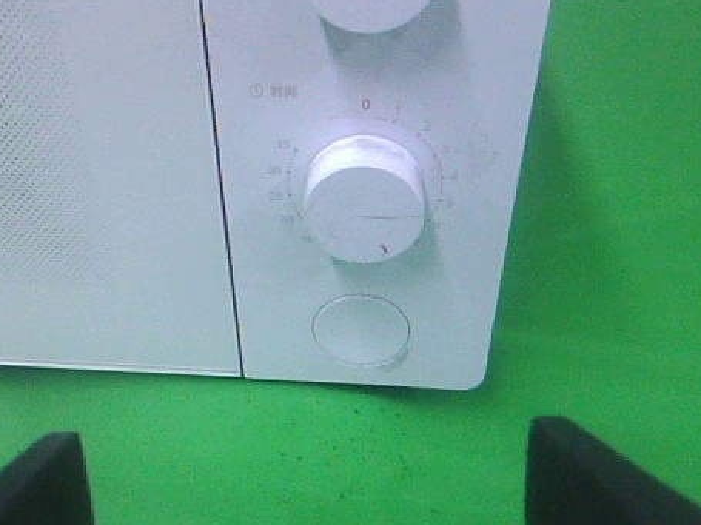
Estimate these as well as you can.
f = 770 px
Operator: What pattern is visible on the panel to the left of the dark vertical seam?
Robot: A fine pattern of small dots
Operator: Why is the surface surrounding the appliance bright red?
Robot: The surface surrounding the appliance is not red; it is green.
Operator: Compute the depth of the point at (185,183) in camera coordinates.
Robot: Looks like 9.7 inches.
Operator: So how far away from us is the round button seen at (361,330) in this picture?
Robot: Maybe 11.1 inches.
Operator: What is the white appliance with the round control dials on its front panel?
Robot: It appears to be a microwave oven.
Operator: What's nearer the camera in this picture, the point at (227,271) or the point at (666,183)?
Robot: The point at (227,271), by the look of it.
